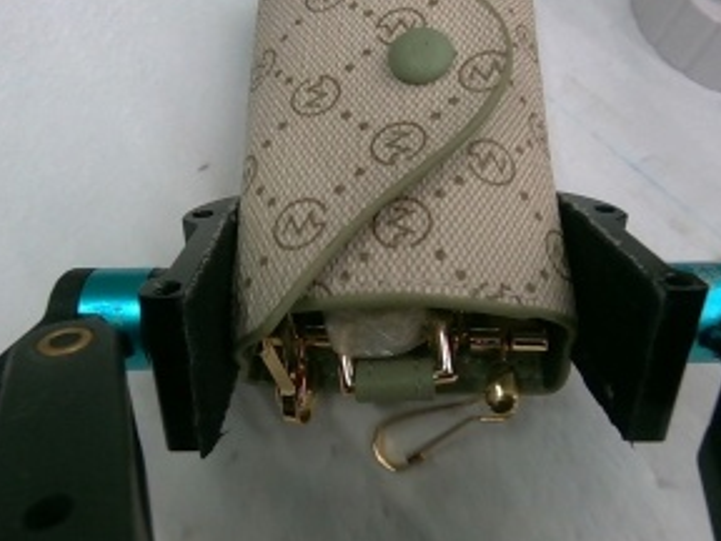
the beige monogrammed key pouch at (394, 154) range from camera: 0.081 m
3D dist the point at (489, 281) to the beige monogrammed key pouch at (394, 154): 0.023 m
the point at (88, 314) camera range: 0.075 m
